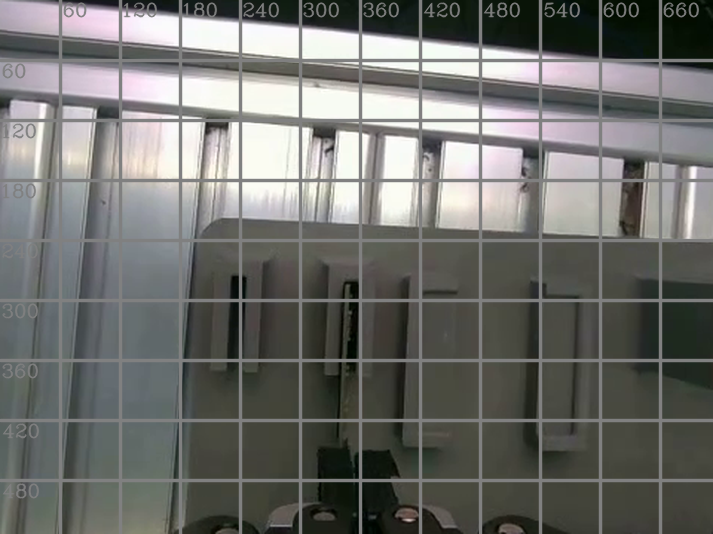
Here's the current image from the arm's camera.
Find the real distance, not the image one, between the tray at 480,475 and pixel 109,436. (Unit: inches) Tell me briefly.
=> The distance is about 5.3 in.
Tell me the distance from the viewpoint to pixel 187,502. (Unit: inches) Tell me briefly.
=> Estimated at 8.2 in.
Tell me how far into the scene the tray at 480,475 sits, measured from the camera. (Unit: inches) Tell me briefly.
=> Somewhere near 8.6 in.
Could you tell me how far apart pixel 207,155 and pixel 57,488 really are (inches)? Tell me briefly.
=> ~5.3 in
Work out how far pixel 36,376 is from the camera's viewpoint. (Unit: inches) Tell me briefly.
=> Pixel 36,376 sits about 8.2 in away.
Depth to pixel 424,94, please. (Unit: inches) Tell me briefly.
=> Maybe 8.8 in.
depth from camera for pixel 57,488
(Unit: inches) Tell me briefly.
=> 8.2 in.
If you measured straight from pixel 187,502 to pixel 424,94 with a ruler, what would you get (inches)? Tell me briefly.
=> Just about 6.8 in.
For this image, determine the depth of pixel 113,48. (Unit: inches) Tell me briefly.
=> It's roughly 8.2 in from the lens.
